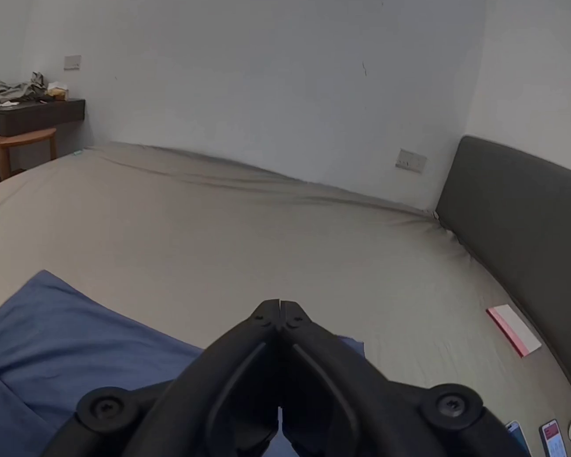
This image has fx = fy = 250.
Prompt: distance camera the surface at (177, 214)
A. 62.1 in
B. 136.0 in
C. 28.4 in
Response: C.

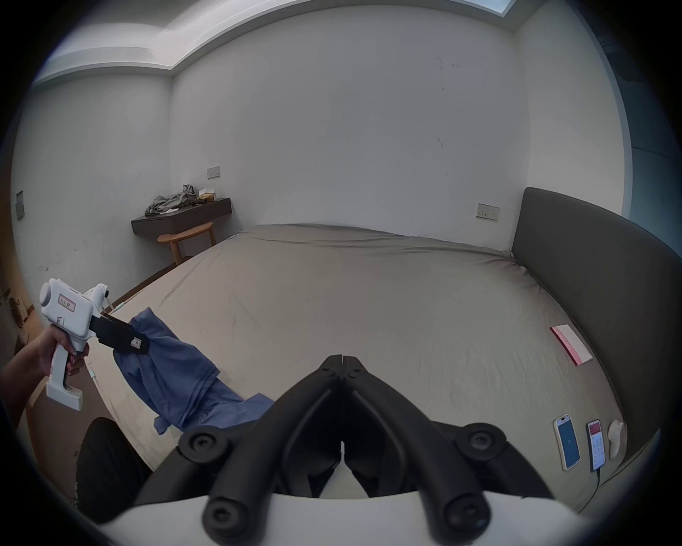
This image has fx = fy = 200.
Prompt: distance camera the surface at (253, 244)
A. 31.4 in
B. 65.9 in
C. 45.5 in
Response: C.

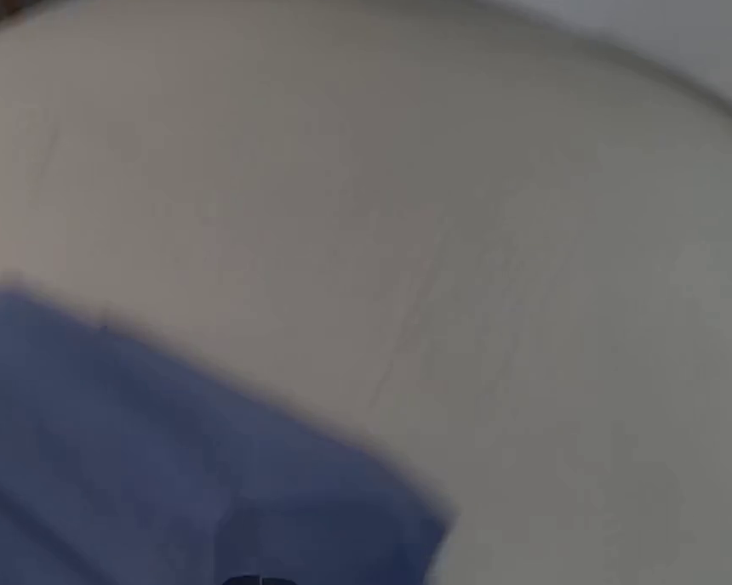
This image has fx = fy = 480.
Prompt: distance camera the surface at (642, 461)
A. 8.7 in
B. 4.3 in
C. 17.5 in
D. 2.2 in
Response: A.

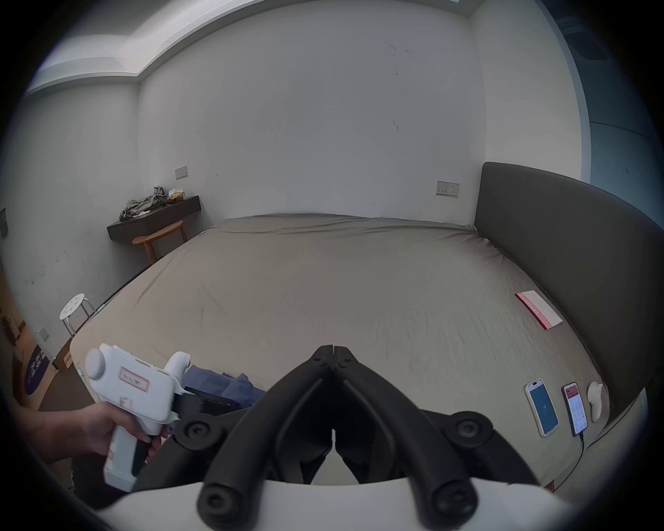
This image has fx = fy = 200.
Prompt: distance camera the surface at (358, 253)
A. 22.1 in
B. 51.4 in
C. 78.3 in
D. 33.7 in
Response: D.

